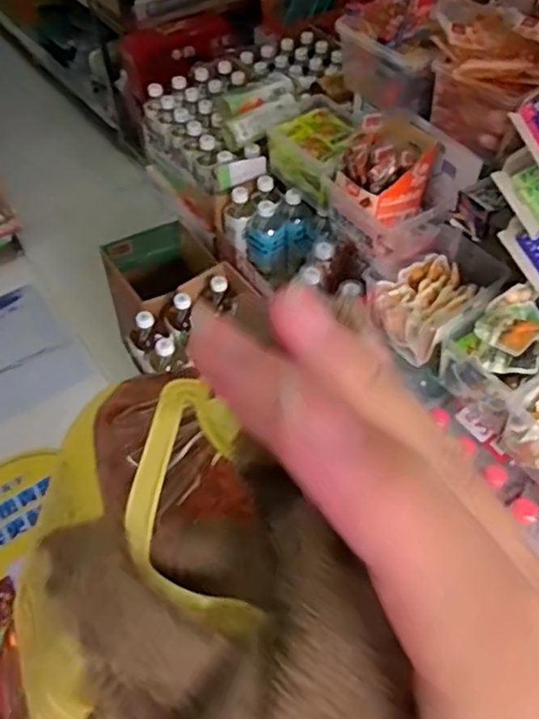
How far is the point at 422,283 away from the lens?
1.052 m

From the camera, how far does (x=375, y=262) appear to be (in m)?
1.098

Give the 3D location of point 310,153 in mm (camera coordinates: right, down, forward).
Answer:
(78, -386, 1151)

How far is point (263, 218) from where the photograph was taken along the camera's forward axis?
4.051 ft

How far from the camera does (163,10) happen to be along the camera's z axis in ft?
6.585

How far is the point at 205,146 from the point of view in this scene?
50.77 inches

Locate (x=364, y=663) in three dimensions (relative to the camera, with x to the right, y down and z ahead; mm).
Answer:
(15, 49, 100)

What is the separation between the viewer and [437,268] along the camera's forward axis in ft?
3.463

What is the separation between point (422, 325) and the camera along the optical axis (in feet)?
3.239

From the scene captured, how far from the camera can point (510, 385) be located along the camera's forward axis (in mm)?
866

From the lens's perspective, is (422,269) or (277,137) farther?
(277,137)

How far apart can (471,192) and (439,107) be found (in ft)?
0.485

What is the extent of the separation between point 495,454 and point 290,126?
0.719 m

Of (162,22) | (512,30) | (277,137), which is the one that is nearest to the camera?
(512,30)

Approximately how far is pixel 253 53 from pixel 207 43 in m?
0.677

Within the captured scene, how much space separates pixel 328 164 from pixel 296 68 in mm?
519

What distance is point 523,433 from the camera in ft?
2.766

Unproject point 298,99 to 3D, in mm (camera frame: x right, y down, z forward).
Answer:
(61, -535, 1263)

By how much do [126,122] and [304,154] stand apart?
1574mm

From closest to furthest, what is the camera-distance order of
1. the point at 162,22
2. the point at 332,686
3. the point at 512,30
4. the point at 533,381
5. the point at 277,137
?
the point at 332,686 < the point at 533,381 < the point at 512,30 < the point at 277,137 < the point at 162,22

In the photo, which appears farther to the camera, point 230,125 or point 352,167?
point 230,125

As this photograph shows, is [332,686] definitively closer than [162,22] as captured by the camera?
Yes

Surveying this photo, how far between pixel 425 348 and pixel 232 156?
570mm
